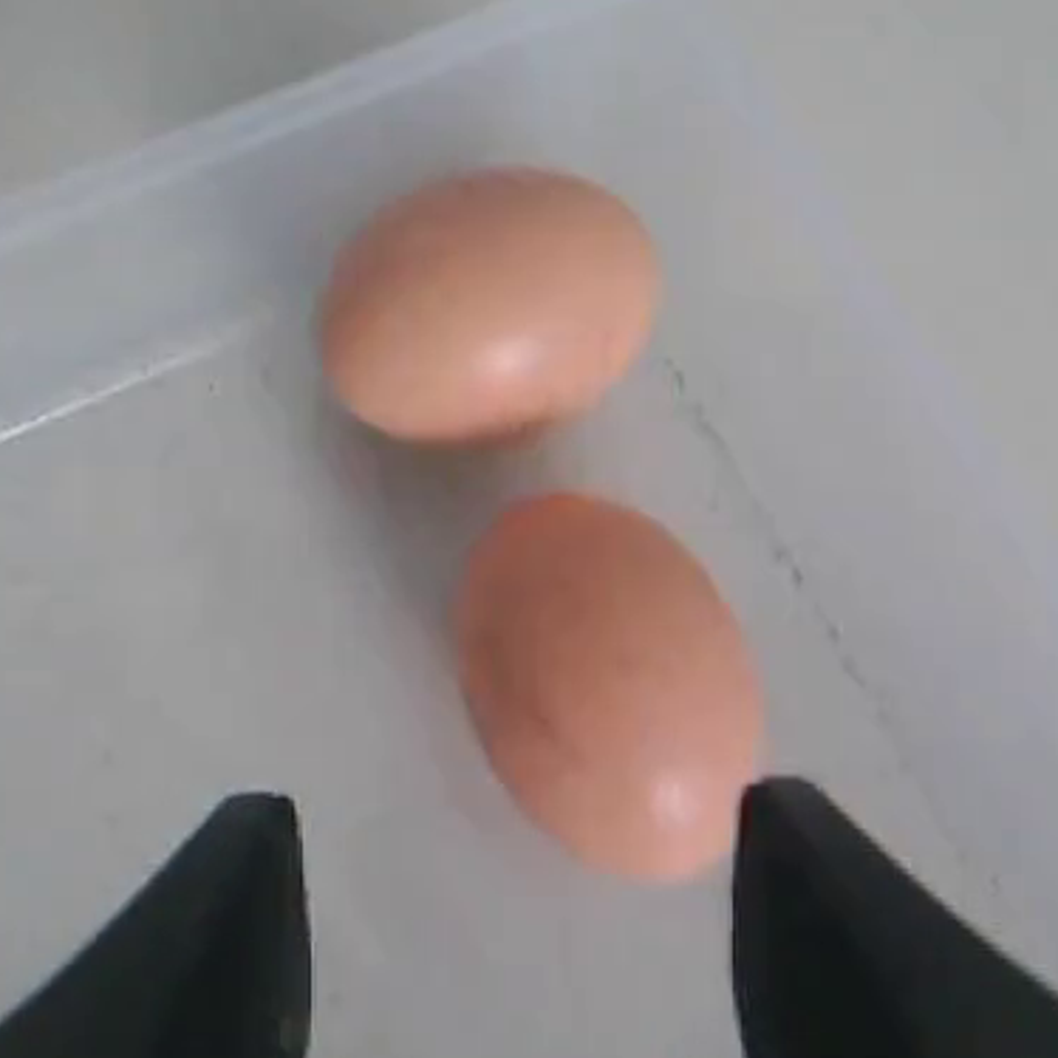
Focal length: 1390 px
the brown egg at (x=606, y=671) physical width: 4 cm
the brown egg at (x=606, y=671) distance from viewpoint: 20 cm
